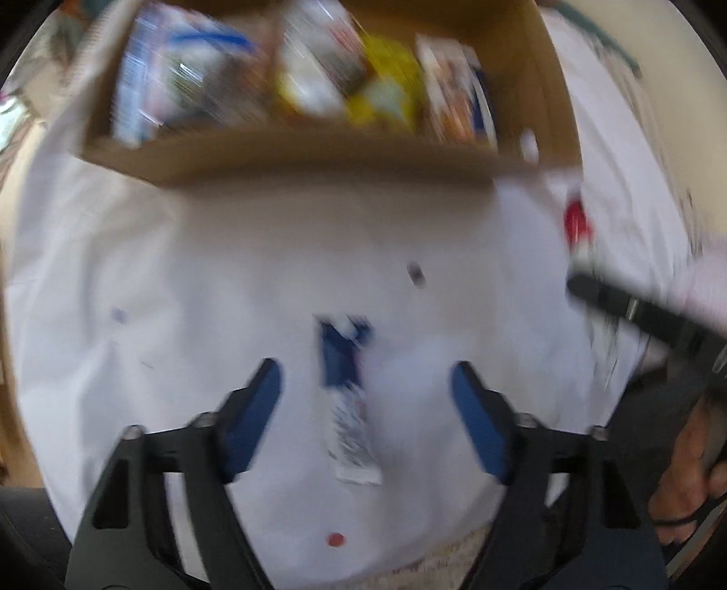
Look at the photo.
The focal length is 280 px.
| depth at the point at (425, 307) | 6.6 inches |
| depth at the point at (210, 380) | 5.1 inches |
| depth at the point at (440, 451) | 5.7 inches |
